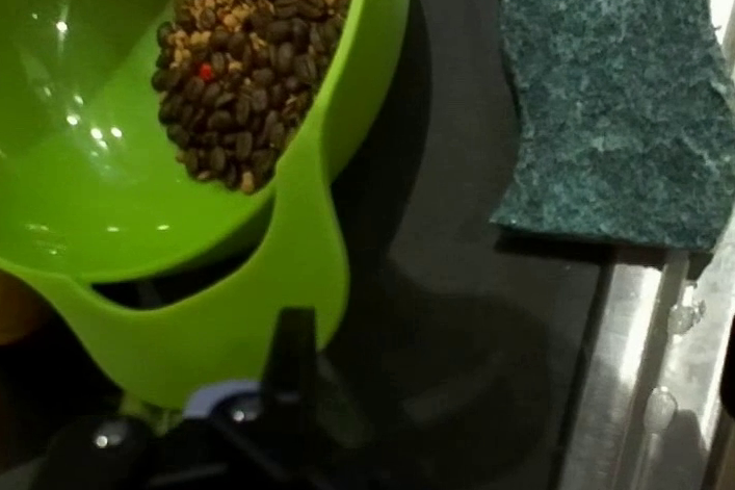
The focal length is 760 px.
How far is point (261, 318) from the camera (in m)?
0.204
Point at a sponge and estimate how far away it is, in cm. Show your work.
Position in the image: (628, 161)
Edge pixels: (507, 62), (727, 67)
Size in pixels = √((727 − 507)² + (67 − 62)²) = 220 px
Physical size ≈ 6.4 cm
Depth = focal length × physical size ÷ size in pixels = 760 × 6.4 ÷ 220 = 22.1 cm
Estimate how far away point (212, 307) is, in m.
0.206
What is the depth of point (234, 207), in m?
0.275
